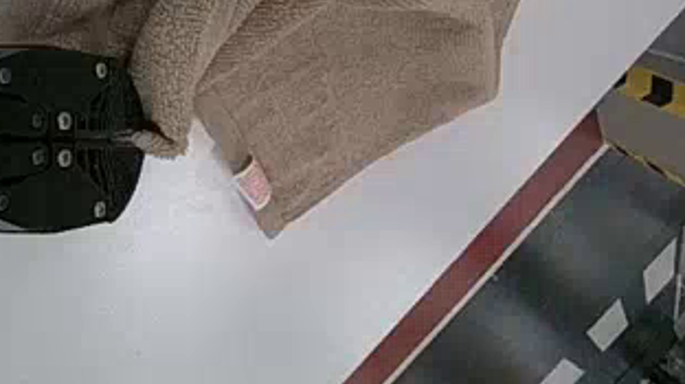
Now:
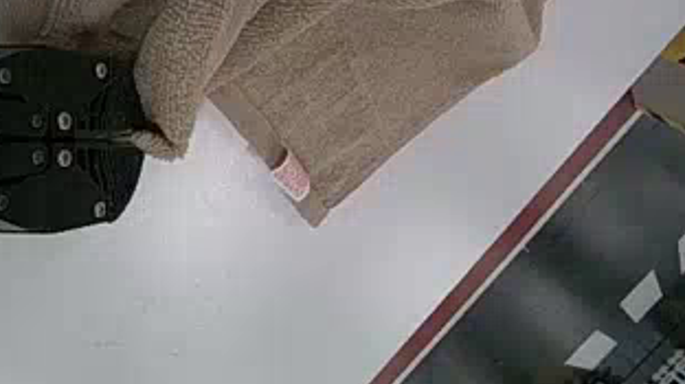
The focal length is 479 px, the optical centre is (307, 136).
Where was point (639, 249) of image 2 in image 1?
[606, 278]
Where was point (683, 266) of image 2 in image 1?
[649, 296]
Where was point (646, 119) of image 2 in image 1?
[612, 153]
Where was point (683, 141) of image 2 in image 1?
[647, 176]
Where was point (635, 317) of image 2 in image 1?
[602, 345]
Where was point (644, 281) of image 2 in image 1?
[610, 310]
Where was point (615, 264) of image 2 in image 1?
[581, 290]
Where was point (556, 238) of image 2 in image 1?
[523, 264]
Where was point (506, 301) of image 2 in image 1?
[473, 328]
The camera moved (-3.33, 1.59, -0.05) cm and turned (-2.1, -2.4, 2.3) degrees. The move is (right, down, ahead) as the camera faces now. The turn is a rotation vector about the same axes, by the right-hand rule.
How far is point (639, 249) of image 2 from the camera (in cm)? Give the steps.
In image 1: (606, 278)
Lens distortion: small
Corrected for the turn = (606, 278) rotated by (2.1, 2.4, -2.3) degrees = (637, 250)
Parallax in x = 637 - 639 = -2 px, too small to triangulate
Estimated depth: about 459.7 cm
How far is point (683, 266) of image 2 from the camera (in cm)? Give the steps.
In image 1: (649, 296)
Lens distortion: small
Corrected for the turn = (649, 296) rotated by (2.1, 2.4, -2.3) degrees = (682, 267)
Parallax in x = 682 - 683 = -1 px, too small to triangulate
Estimated depth: about 658.3 cm
